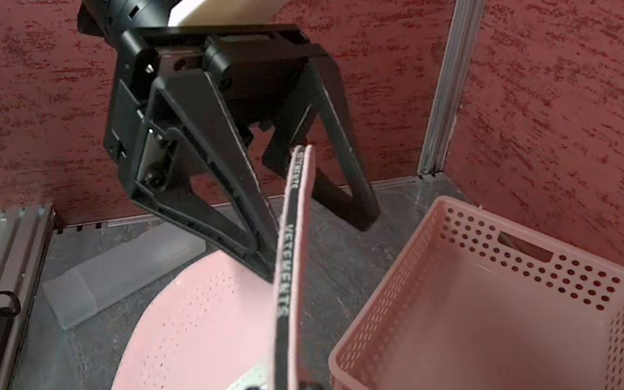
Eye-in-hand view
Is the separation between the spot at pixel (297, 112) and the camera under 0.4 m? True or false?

true

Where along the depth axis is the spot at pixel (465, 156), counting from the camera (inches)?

32.9 in

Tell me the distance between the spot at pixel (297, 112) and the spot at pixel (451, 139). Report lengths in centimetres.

70.8 cm

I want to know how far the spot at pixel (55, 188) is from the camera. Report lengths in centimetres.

68.6 cm

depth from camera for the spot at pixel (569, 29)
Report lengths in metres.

0.593 m

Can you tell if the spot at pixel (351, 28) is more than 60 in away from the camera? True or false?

false

